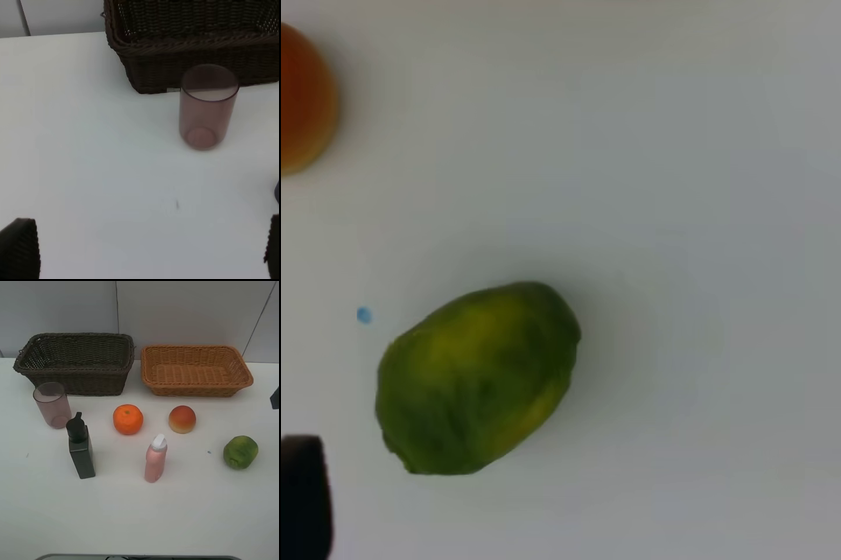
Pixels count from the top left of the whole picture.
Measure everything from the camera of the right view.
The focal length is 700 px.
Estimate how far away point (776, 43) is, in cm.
33.7
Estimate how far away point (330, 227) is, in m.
0.32
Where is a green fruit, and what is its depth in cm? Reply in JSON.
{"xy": [479, 376], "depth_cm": 25.2}
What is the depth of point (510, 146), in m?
0.33
